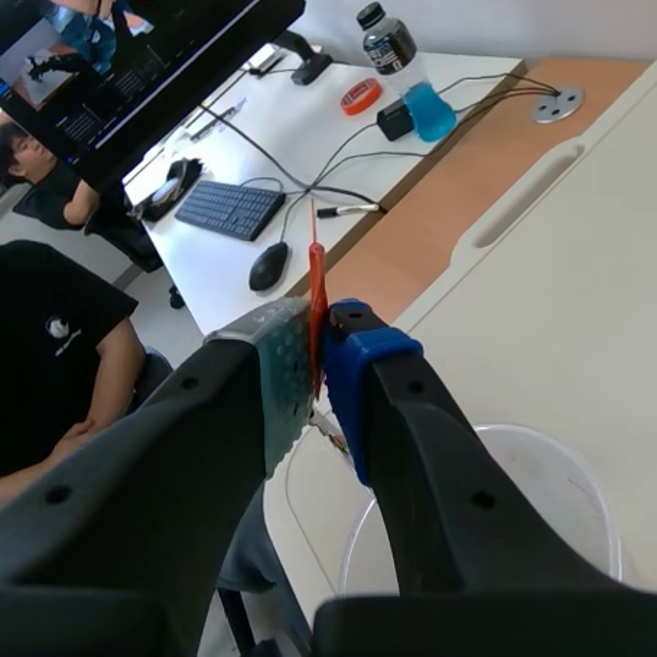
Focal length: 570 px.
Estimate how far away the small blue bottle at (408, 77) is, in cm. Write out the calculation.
Physical size ≈ 22.5 cm
Edges: (367, 8), (444, 136)
Apparent size = √((444 − 367)² + (136 − 8)²) = 149 px
Distance from the camera = focal length × physical size ÷ apparent size = 570 × 22.5 ÷ 149 = 86.1 cm
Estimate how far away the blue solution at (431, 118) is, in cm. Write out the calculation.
Physical size ≈ 9.1 cm
Edges: (407, 91), (446, 134)
Apparent size = √((446 − 407)² + (134 − 91)²) = 58 px
Distance from the camera = focal length × physical size ÷ apparent size = 570 × 9.1 ÷ 58 = 89.4 cm
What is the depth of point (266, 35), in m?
1.198
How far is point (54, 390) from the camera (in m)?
1.073
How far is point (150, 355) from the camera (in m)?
1.173
